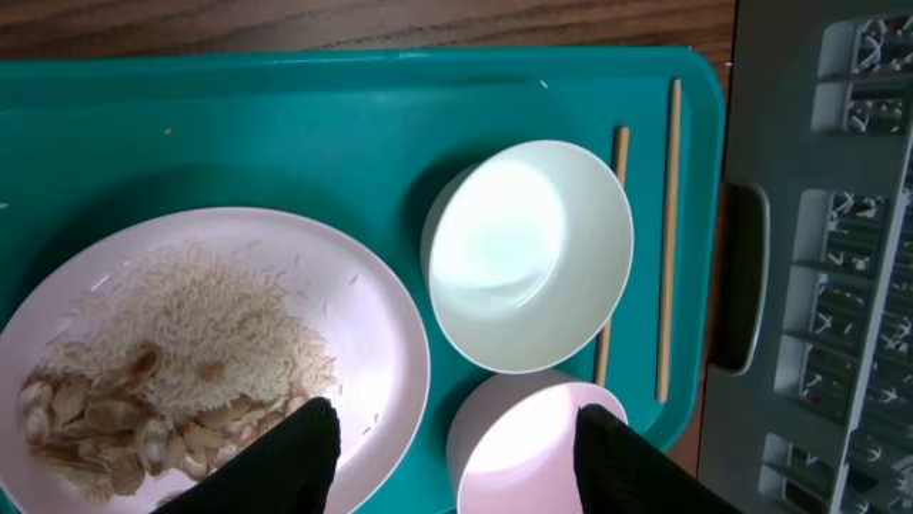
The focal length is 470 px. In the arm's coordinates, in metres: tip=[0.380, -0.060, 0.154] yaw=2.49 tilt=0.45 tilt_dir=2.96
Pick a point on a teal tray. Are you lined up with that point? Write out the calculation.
Teal tray: pixel (328, 136)
Going straight down, the gripper lands at: (336, 253)
Offset right in the picture ≈ 0.001 m
Offset up in the picture ≈ 0.056 m
Picture right, in the arm's axes = (cos(yaw), sin(yaw)) = (cos(2.49), sin(2.49)) = (-0.795, 0.606)
Picture up, in the arm's axes = (-sin(yaw), cos(yaw)) = (-0.606, -0.795)
Move = offset right × picture right + offset up × picture up = 0.001 × (-0.795, 0.606) + 0.056 × (-0.606, -0.795) = (-0.035, -0.044) m
Target = tip + move = (0.380, -0.060) + (-0.035, -0.044) = (0.345, -0.104) m
Length of the move = √((-0.035)² + (-0.044)²) = 0.056 m
Lined up (within 0.02 m)? 0.056 ≥ 0.02, so no
